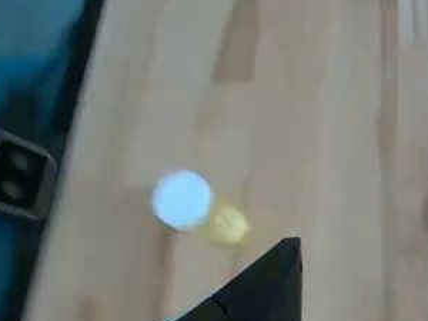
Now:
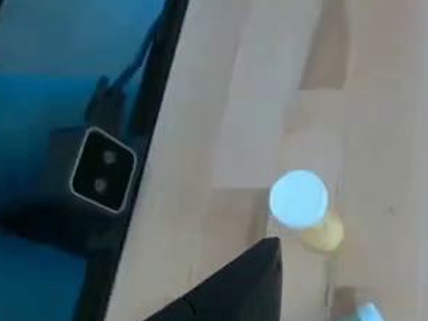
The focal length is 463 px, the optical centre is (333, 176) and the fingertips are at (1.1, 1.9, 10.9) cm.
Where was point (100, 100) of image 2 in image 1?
[14, 104]
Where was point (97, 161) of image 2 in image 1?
[7, 165]
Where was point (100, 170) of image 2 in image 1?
[8, 175]
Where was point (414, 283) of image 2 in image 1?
[313, 272]
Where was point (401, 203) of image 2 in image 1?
[302, 196]
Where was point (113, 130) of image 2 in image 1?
[28, 132]
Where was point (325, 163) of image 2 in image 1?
[233, 158]
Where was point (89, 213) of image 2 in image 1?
[4, 214]
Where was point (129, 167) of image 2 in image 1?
[43, 168]
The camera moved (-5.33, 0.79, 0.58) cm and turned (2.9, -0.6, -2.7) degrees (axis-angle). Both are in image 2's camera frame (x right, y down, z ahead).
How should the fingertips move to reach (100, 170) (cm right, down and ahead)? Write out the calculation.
Match in image 1: (8, 175)
Lens distortion: small
Corrected for the turn = (8, 175) rotated by (-2.9, 0.6, 2.7) degrees = (15, 183)
Parallax in x = 15 - 100 = -85 px
Pixels from centre = 15 - 333 = -318 px
Depth = (focal length * move right - pixels from centre * move ahead) / parallax = (463 * (-5.33) - (-318) * 0.58) / (-85) = (-2467.79 - (-184.44)) / (-85) = -2283.35 / (-85) = 26.9 cm
Right of the camera: about -13.7 cm
Down from the camera: about -0.4 cm
From the fingertips = (right, down, depth) - fingertips = (-13.7, -0.4, 26.9) - (1.1, 1.9, 10.9) = (-14.8, -2.3, 16.0) cm
Between the fingers? no
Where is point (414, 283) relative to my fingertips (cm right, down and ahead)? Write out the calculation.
Match in image 1: (313, 272)
Lens distortion: small
Corrected for the turn = (313, 272) rotated by (-2.9, 0.6, 2.7) degrees = (313, 296)
Parallax in x = 313 - 414 = -101 px
Pixels from centre = 313 - 333 = -20 px
Depth = (focal length * move right - pixels from centre * move ahead) / parallax = (463 * (-5.33) - (-20) * 0.58) / (-101) = (-2467.79 - (-11.6)) / (-101) = -2456.19 / (-101) = 24.3 cm
Right of the camera = (x - centre x) * depth / focal length = (414 - 333) * 24.3 / 463 = 4.3 cm
Down from the camera = (y - centre y) * depth / focal length = (283 - 176) * 24.3 / 463 = 5.6 cm
From the fingertips = (right, down, depth) - fingertips = (4.3, 5.6, 24.3) - (1.1, 1.9, 10.9) = (3.2, 3.7, 13.4) cm
Between the fingers? no
